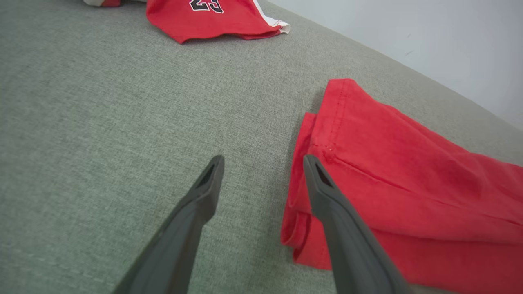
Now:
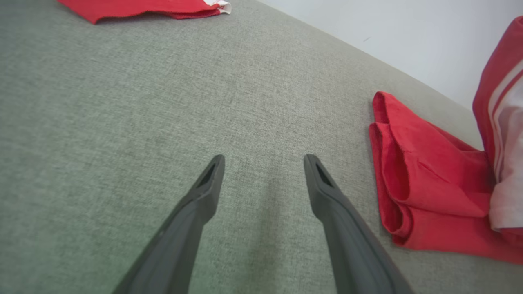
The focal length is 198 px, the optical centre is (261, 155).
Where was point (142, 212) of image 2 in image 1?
[232, 214]
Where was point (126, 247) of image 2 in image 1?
[221, 244]
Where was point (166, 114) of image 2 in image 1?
[247, 127]
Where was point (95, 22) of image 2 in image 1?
[182, 42]
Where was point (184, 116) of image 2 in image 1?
[261, 129]
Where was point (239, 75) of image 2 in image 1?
[304, 93]
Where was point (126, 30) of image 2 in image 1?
[207, 50]
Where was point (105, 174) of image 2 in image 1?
hidden
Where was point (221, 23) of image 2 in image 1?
[282, 43]
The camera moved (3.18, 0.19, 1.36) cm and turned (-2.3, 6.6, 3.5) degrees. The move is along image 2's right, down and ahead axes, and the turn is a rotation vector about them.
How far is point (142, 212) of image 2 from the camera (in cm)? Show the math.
Same point in image 1: (232, 214)
Lens distortion: small
Corrected for the turn = (232, 214) rotated by (2.3, -6.6, -3.5) degrees = (212, 209)
Disparity in x = 212 - 142 = 70 px
Pixels from centre = 212 - 261 = -49 px
Depth = (focal length × move right - pixels from centre × move ahead) / disparity = (198 × 3.18 - (-49) × 1.36) / 70 = (629.64 - (-66.64)) / 70 = 696.28 / 70 = 9.9 cm
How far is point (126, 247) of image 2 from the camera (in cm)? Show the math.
Same point in image 1: (221, 244)
Lens distortion: small
Corrected for the turn = (221, 244) rotated by (2.3, -6.6, -3.5) degrees = (203, 240)
Disparity in x = 203 - 126 = 77 px
Pixels from centre = 203 - 261 = -58 px
Depth = (focal length × move right - pixels from centre × move ahead) / disparity = (198 × 3.18 - (-58) × 1.36) / 77 = (629.64 - (-78.88)) / 77 = 708.52 / 77 = 9.2 cm
